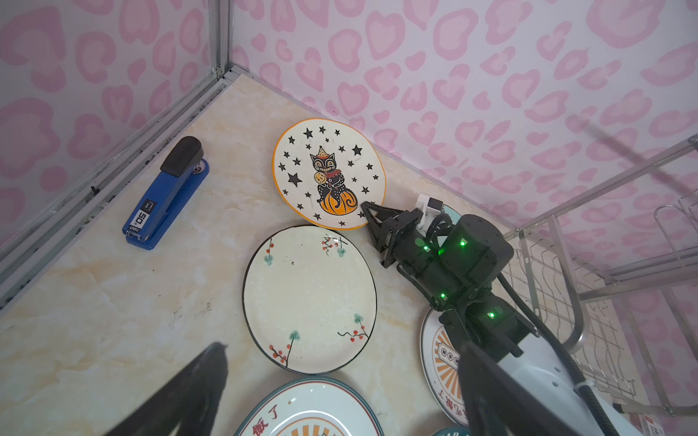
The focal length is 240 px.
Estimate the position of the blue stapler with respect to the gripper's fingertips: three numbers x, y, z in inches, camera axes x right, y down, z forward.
-8.4, -4.2, 9.4
